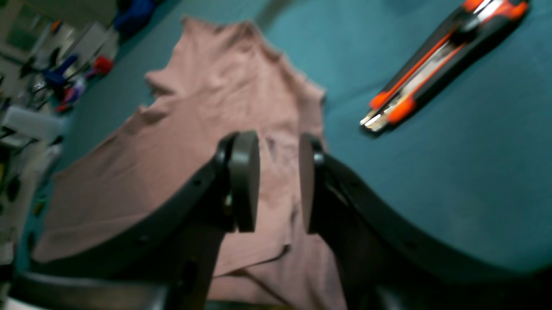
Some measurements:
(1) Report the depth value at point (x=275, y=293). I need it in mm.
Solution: 221 mm.
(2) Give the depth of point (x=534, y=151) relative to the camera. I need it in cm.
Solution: 15.7 cm.
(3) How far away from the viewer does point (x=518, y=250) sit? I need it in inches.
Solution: 5.9 in.
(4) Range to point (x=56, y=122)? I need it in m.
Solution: 0.713 m.
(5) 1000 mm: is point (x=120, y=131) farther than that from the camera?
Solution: Nope.
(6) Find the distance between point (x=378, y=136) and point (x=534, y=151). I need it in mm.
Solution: 100 mm.
